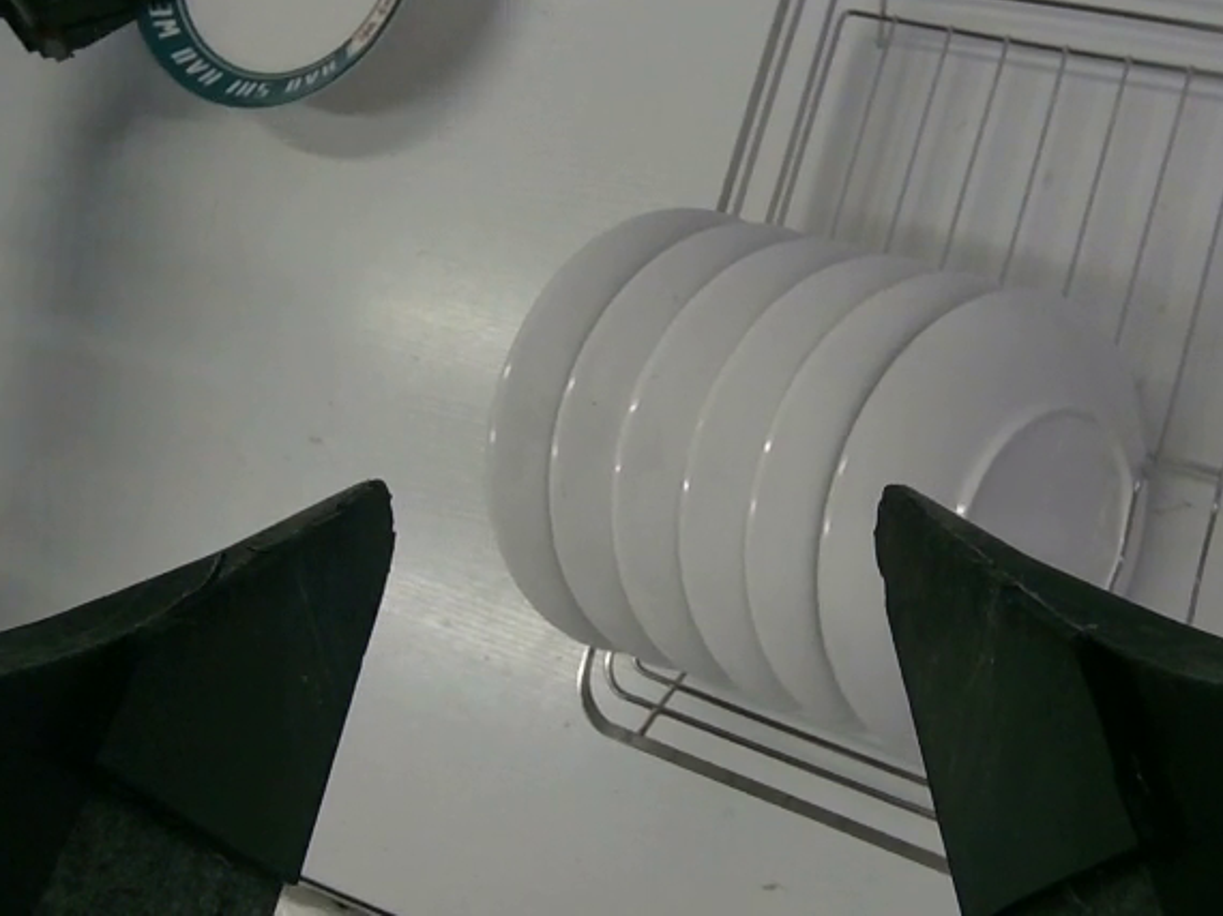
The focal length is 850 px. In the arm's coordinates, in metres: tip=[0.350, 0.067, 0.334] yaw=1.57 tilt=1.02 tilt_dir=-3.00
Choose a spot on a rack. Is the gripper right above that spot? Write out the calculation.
Rack: pixel (1033, 89)
Going straight down, the gripper lands at: (753, 503)
Offset right in the image ≈ 0.133 m
Offset up in the image ≈ 0.218 m
Image right, in the arm's axes = (cos(yaw), sin(yaw)) = (cos(1.57), sin(1.57)) = (0.001, 1.000)
Image up, in the arm's axes = (-sin(yaw), cos(yaw)) = (-1.000, 0.001)
Move = offset right × image right + offset up × image up = 0.133 × (0.001, 1.000) + 0.218 × (-1.000, 0.001) = (-0.218, 0.133) m
Target = tip + move = (0.350, 0.067) + (-0.218, 0.133) = (0.132, 0.200) m
Length of the move = √((-0.218)² + 0.133²) = 0.255 m
Lined up (within 0.02 m)? 0.255 ≥ 0.02, so no
